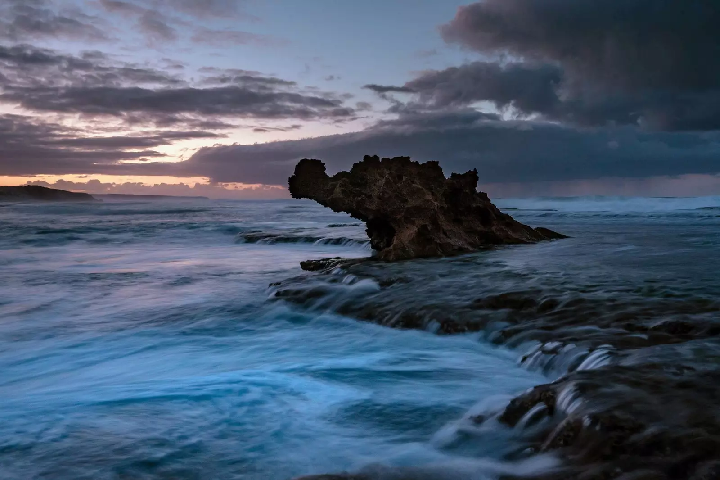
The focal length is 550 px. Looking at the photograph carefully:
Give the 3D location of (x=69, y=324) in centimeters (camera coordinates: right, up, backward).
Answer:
(-404, -118, -758)

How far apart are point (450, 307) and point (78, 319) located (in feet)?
17.6

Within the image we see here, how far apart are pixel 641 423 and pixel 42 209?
72.5 m

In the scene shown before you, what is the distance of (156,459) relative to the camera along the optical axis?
327cm

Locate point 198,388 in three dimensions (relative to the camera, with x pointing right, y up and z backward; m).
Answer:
(-1.37, -1.26, -4.62)

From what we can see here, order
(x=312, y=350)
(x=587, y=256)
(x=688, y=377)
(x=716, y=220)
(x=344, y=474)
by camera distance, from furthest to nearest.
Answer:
(x=716, y=220)
(x=587, y=256)
(x=312, y=350)
(x=688, y=377)
(x=344, y=474)

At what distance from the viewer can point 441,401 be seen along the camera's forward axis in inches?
165

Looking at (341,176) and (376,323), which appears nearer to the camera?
(376,323)

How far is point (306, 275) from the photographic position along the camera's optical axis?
31.6ft

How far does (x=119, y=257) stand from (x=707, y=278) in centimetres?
1512

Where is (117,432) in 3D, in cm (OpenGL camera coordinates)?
(-165, -130, -370)

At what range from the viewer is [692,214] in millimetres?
33688

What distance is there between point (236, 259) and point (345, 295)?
7.69 metres

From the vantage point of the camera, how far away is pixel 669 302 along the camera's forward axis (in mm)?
5492

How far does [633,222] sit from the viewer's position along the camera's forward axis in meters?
27.6

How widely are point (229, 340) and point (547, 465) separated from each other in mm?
4715

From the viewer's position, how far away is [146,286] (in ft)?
35.2

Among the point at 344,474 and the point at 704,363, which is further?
the point at 704,363

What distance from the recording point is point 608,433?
2.56 m

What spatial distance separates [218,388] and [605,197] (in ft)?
200

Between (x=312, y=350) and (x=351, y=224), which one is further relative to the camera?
(x=351, y=224)

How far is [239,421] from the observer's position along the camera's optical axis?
3.92 meters

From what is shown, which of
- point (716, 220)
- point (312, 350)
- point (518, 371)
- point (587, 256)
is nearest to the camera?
point (518, 371)
